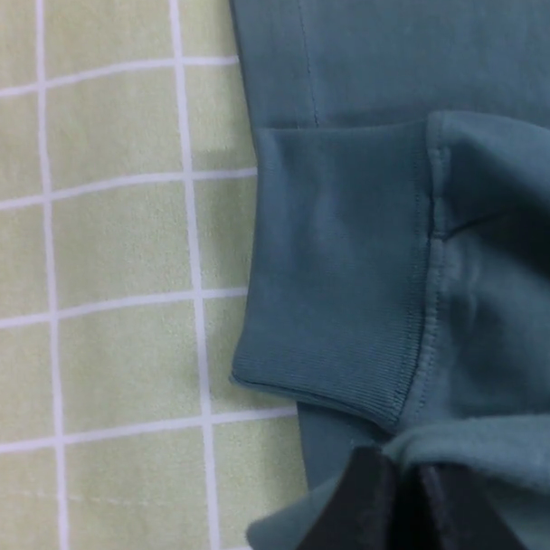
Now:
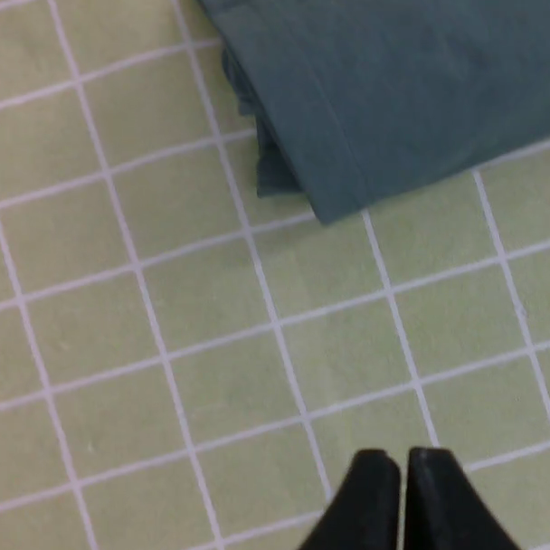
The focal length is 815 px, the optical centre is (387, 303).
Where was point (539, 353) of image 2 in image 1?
out of view
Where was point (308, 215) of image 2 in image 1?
[289, 412]
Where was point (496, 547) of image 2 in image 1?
on the gripper
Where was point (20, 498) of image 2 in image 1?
out of view
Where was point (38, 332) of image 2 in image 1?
out of view
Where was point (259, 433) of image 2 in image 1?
out of view
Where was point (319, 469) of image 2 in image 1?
out of view
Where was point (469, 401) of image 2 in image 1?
out of view
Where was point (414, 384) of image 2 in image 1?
out of view
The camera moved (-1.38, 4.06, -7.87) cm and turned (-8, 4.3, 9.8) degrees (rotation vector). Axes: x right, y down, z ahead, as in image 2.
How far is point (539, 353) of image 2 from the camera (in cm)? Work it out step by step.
Same point in image 1: out of view, so can't triangulate
Depth ~ 32.7 cm
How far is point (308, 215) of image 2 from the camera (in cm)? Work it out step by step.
Same point in image 1: (289, 412)
Lens distortion: small
With the camera's turn undone = (289, 412) rotated by (8, -4.3, -9.8) degrees = (238, 319)
Shift in y = 319 - 215 = 104 px
Pixels from centre = 319 - 303 = 16 px
Depth = (focal length * move down - pixels from centre * move ahead) / shift = (815 * 4.06 - 16 * (-7.87)) / 104 = (3308.9 - (-125.92)) / 104 = 3434.82 / 104 = 33.0 cm
